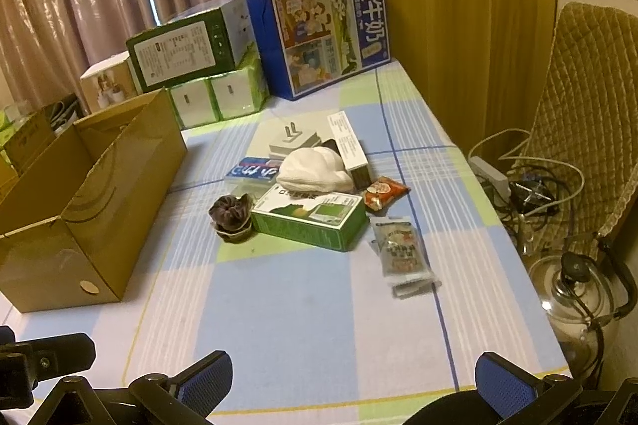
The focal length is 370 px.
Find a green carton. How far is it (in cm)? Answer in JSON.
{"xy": [328, 220], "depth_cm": 36.9}
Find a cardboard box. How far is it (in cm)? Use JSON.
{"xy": [62, 241], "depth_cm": 29.2}
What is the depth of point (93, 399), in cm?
6.4
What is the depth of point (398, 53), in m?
0.81
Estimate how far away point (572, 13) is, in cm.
59.9
